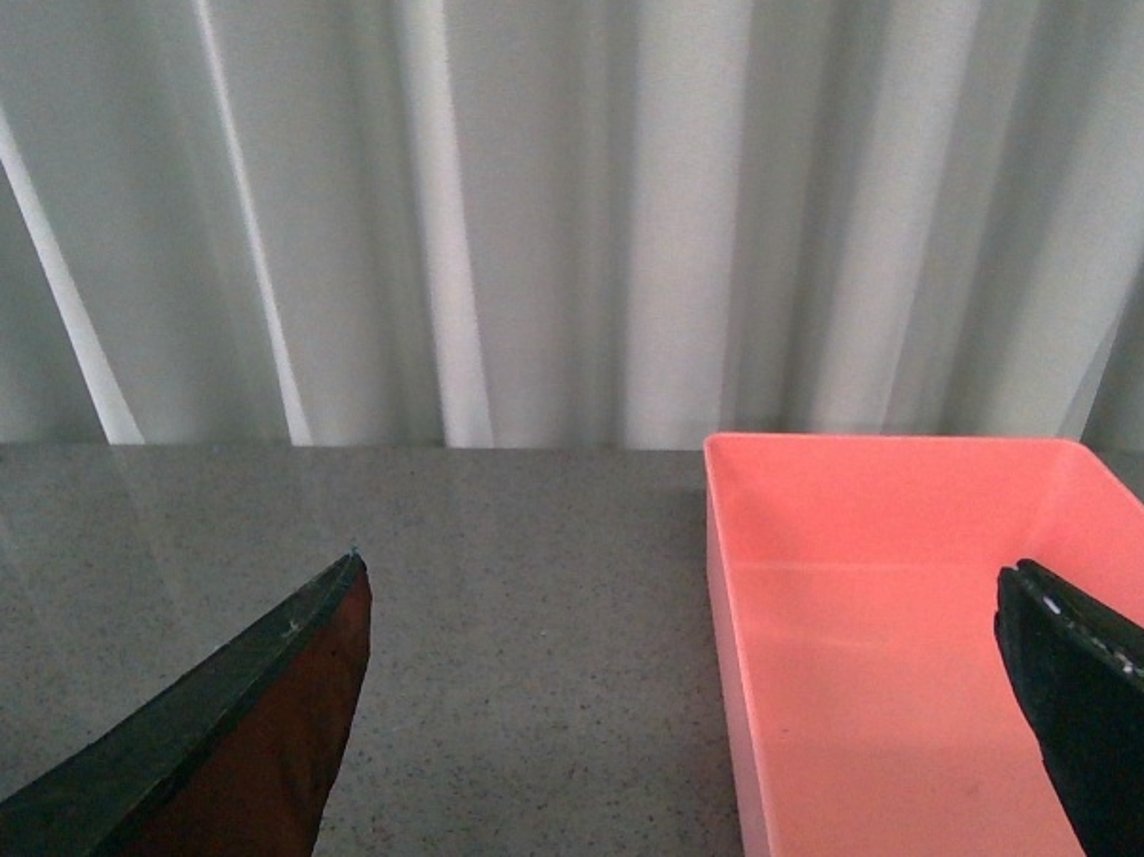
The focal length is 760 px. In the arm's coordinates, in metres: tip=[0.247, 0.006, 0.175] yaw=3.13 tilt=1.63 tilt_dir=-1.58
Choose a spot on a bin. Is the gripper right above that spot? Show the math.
Bin: at (894, 650)
Going straight down, the gripper lands: below the picture
Error right in the picture ≈ 0.163 m
Error up in the picture ≈ 0.273 m
Picture right, in the arm's axes = (cos(yaw), sin(yaw)) = (cos(3.13), sin(3.13)) = (-1.000, 0.012)
Picture up, in the arm's axes = (-sin(yaw), cos(yaw)) = (-0.012, -1.000)
Move = error right × picture right + error up × picture up = 0.163 × (-1.000, 0.012) + 0.273 × (-0.012, -1.000) = (-0.166, -0.271) m
Target = tip + move = (0.247, 0.006) + (-0.166, -0.271) = (0.081, -0.265) m
Distance to move = √((-0.166)² + (-0.271)²) = 0.318 m
Lined up (within 0.02 m)? 0.318 ≥ 0.02, so no
